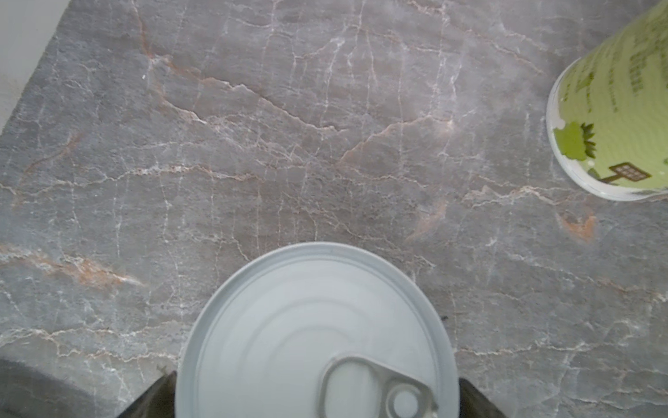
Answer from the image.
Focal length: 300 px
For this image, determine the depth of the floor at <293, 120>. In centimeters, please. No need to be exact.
15 centimeters
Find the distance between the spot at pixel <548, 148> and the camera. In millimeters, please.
161 millimeters
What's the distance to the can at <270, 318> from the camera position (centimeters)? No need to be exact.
8 centimeters
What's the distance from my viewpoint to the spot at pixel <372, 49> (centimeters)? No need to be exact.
16 centimeters
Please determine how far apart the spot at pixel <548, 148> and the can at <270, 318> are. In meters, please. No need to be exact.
0.16 meters
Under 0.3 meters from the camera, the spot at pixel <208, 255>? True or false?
True
